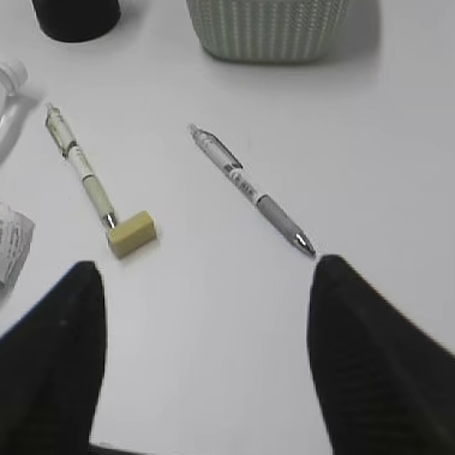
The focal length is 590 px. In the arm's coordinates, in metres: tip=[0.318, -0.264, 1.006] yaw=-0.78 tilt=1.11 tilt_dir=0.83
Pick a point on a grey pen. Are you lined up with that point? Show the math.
Grey pen: at (252, 191)
Spot straight below the gripper: below the image
Gap right in the image ≈ 0.022 m
Gap up in the image ≈ 0.203 m
Image right, in the arm's axes = (cos(yaw), sin(yaw)) = (cos(-0.78), sin(-0.78)) = (0.711, -0.703)
Image up, in the arm's axes = (-sin(yaw), cos(yaw)) = (0.703, 0.711)
Move = gap right × image right + gap up × image up = 0.022 × (0.711, -0.703) + 0.203 × (0.703, 0.711) = (0.158, 0.129) m
Goal = tip + move = (0.318, -0.264) + (0.158, 0.129) = (0.476, -0.135) m
Distance to move = √(0.158² + 0.129²) = 0.204 m
Lined up (within 0.02 m)? 0.204 ≥ 0.02, so no
